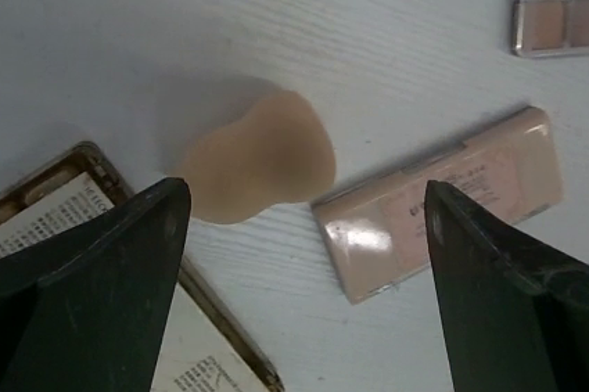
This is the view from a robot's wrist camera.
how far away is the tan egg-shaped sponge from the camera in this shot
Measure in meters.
approx. 0.172 metres
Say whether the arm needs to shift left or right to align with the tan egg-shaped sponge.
left
